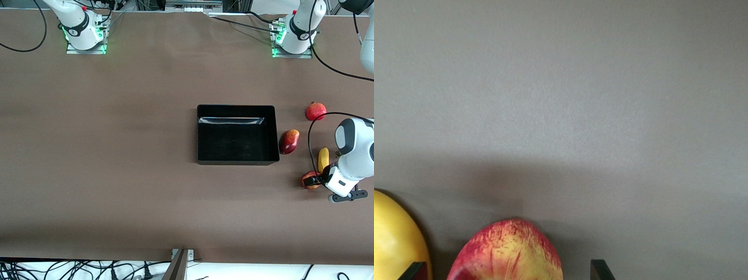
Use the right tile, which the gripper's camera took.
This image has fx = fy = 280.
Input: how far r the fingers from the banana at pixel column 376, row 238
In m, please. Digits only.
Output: 0.087
